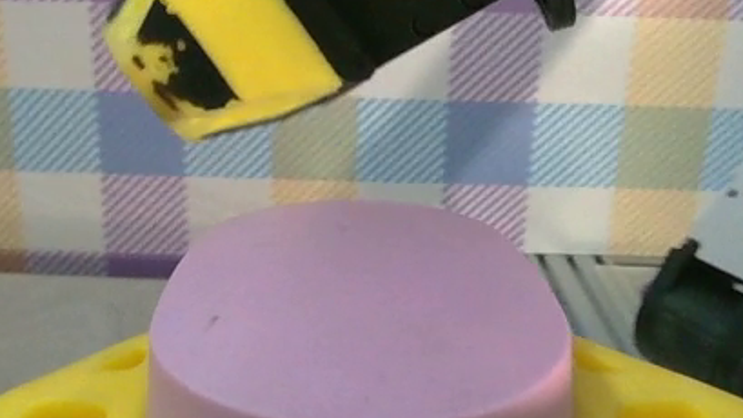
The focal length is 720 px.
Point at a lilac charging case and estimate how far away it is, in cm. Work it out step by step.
Pixel: (360, 362)
Edge pixels: (149, 370), (571, 370)
Size in pixels = 571 − 149 = 422 px
Actual size ≈ 3.6 cm
Distance from the camera = focal length × actual size / size in pixels = 720 × 3.6 / 422 = 6.1 cm
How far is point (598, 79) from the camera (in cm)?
70.0
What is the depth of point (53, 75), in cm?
70.6
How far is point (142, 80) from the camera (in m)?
0.131
